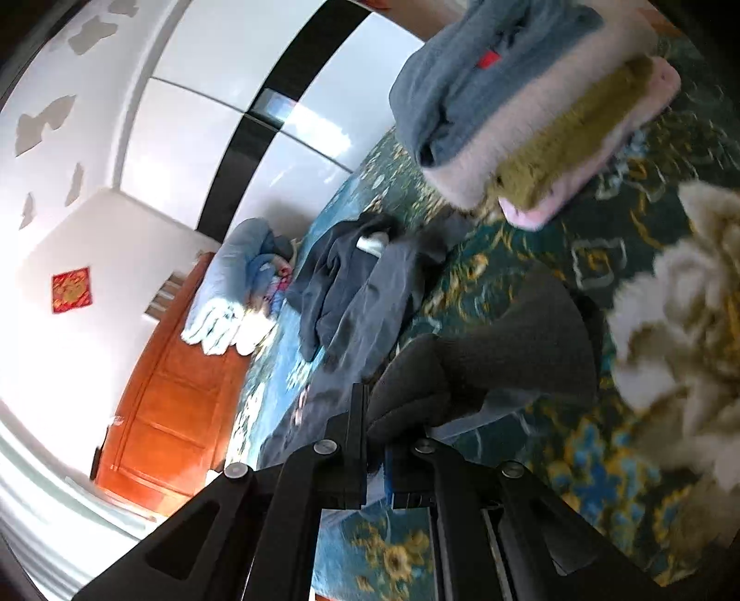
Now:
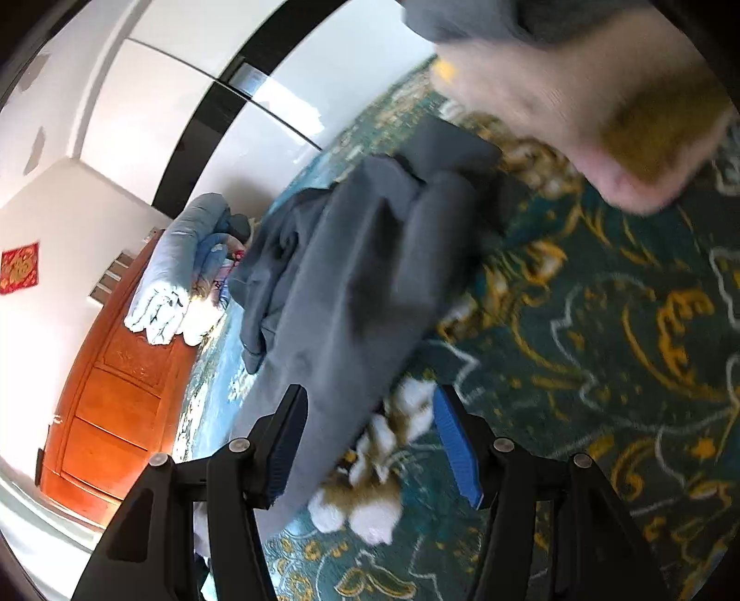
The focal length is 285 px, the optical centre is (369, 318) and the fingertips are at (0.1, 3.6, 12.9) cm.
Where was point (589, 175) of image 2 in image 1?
[503, 210]
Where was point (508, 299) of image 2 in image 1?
[458, 290]
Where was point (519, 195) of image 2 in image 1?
[466, 229]
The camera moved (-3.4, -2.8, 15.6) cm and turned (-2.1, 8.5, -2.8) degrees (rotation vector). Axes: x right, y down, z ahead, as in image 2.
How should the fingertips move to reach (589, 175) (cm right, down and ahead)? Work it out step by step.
Match in image 1: (503, 210)
Lens distortion: too large to triangulate
Estimated depth ~ 13.0 cm
Right of the camera ~ 14.8 cm
Down from the camera ~ -9.6 cm
Offset = (right, down, depth) - fingertips = (14.8, -9.6, 13.0) - (0.1, 3.6, 12.9) = (14.7, -13.2, 0.1) cm
Would the fingertips close on that exact spot? no
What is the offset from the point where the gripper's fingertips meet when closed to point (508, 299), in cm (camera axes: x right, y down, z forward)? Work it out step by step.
Match in image 1: (458, 290)
Lens distortion: too large to triangulate
Estimated depth ~ 16.7 cm
Right of the camera ~ 9.0 cm
Down from the camera ~ -1.2 cm
Offset = (right, down, depth) - fingertips = (9.0, -1.2, 16.7) - (0.1, 3.6, 12.9) = (8.9, -4.8, 3.8) cm
Would the fingertips close on that exact spot? no
